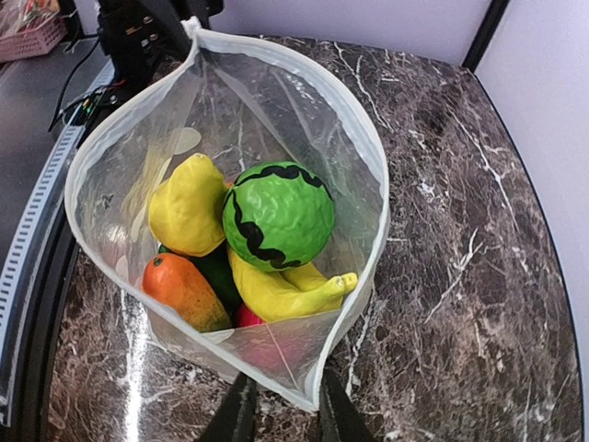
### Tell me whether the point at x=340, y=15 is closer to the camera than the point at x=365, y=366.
Nope

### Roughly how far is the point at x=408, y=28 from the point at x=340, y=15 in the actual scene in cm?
16.7 centimeters

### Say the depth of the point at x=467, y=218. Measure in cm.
40.2 centimeters

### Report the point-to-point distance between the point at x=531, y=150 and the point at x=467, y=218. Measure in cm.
26.9 centimeters

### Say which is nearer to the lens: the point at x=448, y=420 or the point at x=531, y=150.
The point at x=448, y=420

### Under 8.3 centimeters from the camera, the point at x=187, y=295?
Nope

